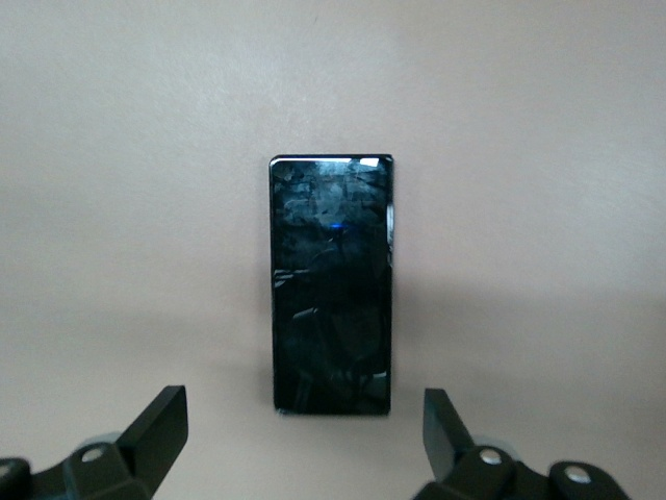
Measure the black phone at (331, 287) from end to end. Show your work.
True size ~ 15.0 cm
Opposite edges: (331, 155), (331, 414)
Size in pixels = 414 - 155 = 259 px
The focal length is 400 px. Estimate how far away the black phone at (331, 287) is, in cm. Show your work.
Depth = focal length * true size / size in pixels = 400 * 15.0 / 259 = 23.2 cm
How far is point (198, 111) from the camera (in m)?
0.236
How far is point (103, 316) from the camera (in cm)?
24.9
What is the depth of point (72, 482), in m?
0.096
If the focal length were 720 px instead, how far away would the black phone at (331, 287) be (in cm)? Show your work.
Depth = focal length * true size / size in pixels = 720 * 15.0 / 259 = 41.7 cm
